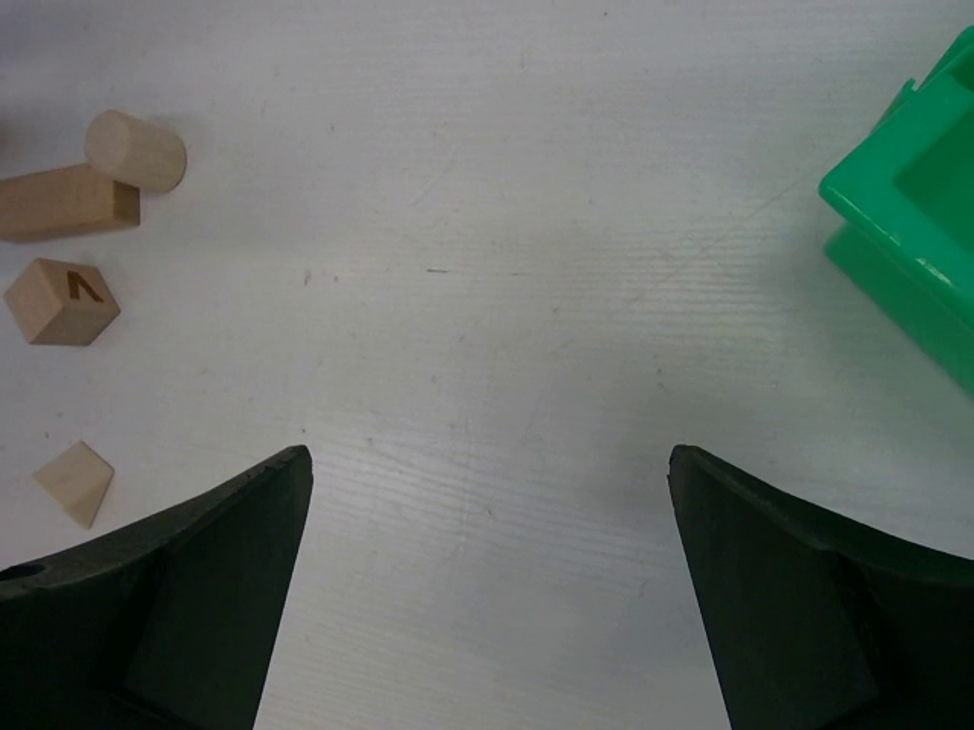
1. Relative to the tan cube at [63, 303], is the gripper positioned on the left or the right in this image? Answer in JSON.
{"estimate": "right"}
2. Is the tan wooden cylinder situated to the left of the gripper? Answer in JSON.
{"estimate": true}
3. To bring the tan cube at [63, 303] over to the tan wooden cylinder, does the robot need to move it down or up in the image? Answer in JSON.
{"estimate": "up"}
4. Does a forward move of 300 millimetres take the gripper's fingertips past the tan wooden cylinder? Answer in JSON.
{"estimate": true}
